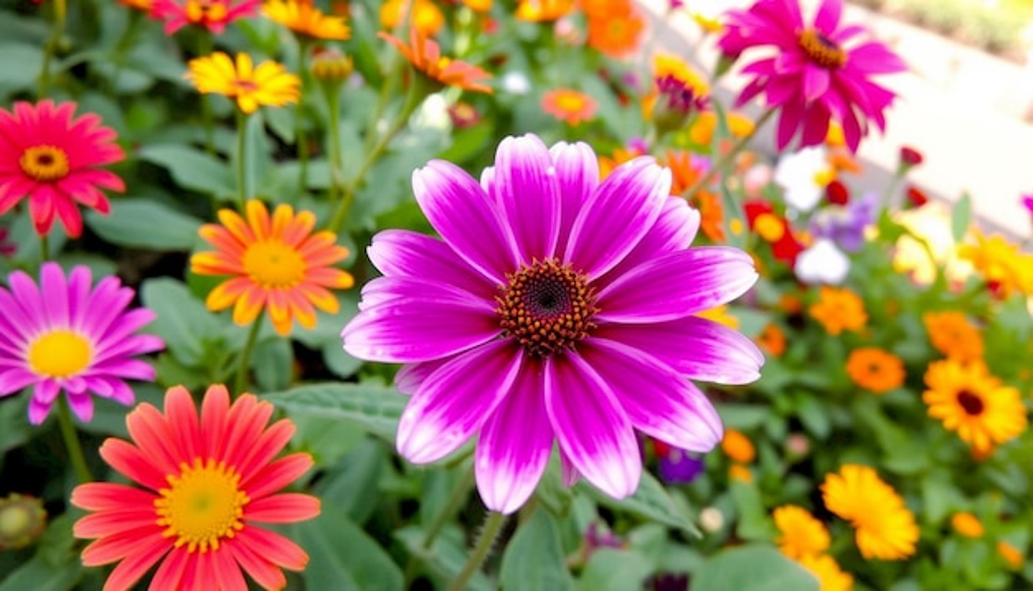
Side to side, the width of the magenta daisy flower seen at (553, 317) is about 3 in.
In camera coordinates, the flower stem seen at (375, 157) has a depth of 14 in.
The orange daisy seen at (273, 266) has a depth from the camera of 12 in.
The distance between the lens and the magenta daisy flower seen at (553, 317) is 9 in.
